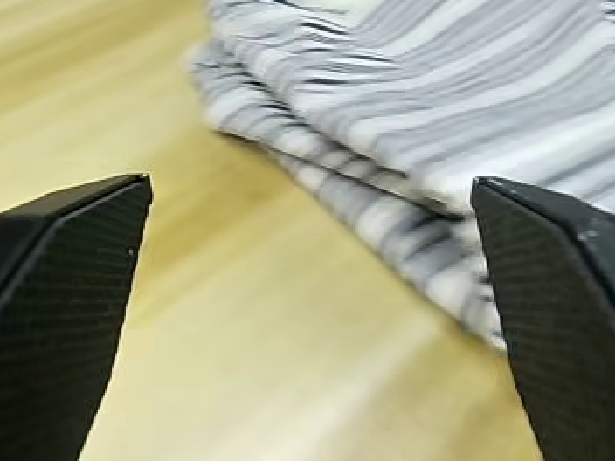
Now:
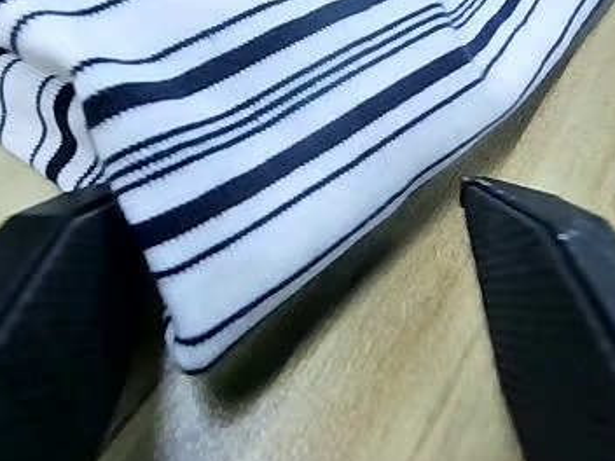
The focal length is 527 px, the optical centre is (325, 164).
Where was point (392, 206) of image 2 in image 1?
out of view
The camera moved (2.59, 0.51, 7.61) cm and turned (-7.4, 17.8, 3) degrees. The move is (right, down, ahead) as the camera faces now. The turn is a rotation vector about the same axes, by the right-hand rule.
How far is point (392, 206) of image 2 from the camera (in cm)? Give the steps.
In image 1: out of view, so can't triangulate
Depth: about 9.6 cm
